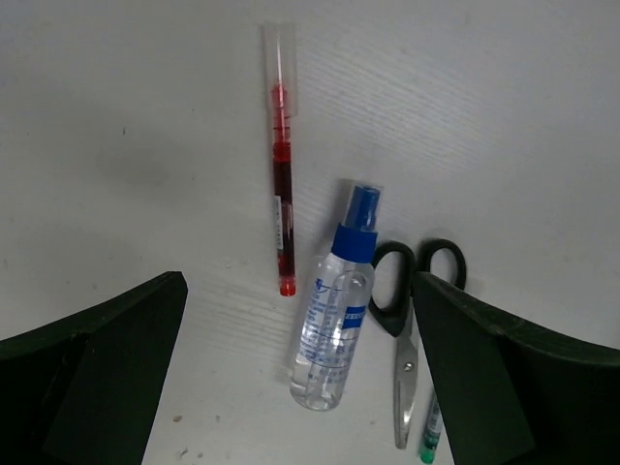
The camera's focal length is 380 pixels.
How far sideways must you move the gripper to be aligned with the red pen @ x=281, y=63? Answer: It's 0.9 cm left.
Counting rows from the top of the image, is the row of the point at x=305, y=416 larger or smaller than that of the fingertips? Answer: The row number is larger for the point at x=305, y=416.
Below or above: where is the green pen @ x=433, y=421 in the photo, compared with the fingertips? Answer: The green pen @ x=433, y=421 appears below the fingertips in the photo.
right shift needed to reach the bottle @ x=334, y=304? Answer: Yes.
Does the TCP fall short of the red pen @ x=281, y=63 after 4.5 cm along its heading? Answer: Yes.
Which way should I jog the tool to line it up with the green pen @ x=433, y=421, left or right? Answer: Confirmed: right.
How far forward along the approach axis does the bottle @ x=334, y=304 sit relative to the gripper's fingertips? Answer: The bottle @ x=334, y=304: 1.7 cm.
